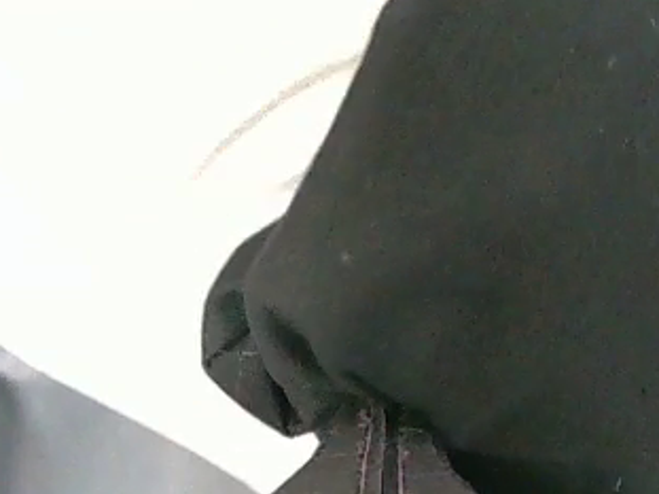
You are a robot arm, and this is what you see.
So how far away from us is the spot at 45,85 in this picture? The depth is 148 millimetres.
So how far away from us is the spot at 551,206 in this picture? The depth is 127 millimetres.
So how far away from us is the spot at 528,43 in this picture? The depth is 133 millimetres.
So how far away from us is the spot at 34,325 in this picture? The depth is 161 millimetres.
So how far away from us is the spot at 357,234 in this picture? The depth is 122 millimetres.
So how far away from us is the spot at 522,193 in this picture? The depth is 126 millimetres.
